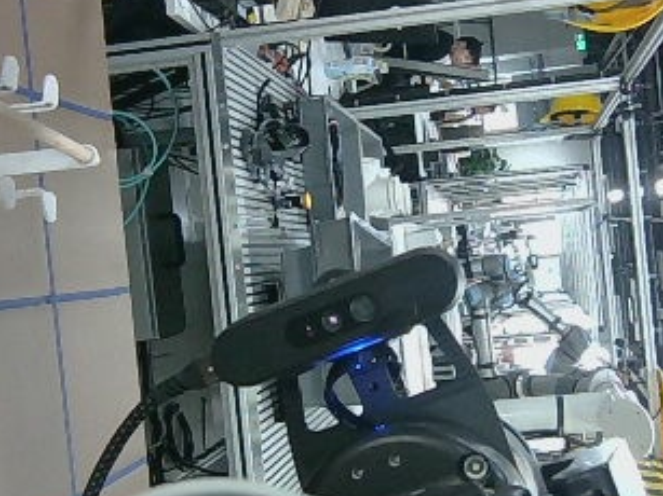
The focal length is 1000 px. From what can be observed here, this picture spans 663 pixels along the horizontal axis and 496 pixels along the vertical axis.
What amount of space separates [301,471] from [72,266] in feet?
3.183

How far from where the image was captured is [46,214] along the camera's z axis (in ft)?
2.757

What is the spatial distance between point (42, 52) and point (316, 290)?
98.0cm

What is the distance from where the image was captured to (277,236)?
7.655 feet

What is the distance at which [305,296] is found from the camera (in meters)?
0.337

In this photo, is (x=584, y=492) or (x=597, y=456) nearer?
(x=584, y=492)

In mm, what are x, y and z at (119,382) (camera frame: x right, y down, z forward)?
(-281, 180, 1341)

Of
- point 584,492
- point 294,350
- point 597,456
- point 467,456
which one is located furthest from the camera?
point 294,350

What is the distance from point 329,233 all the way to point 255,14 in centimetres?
57.1

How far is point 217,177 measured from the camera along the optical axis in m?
2.060

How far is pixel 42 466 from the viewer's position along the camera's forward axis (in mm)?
1111

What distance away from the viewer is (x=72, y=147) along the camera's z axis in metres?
0.871

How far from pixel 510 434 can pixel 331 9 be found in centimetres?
223.5

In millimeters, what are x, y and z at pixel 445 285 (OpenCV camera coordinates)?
(37, 12, 326)

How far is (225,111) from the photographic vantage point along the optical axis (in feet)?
6.830

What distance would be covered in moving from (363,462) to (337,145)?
7.603 ft

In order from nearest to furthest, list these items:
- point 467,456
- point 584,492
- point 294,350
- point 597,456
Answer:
point 584,492 → point 597,456 → point 467,456 → point 294,350

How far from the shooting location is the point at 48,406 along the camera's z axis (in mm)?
1143

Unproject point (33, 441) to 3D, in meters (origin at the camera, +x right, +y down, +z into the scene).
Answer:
(-0.324, 0.211, 1.101)

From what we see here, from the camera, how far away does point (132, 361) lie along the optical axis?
1.399 m

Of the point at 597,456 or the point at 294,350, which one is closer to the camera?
the point at 597,456

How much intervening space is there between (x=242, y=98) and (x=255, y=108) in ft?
0.304
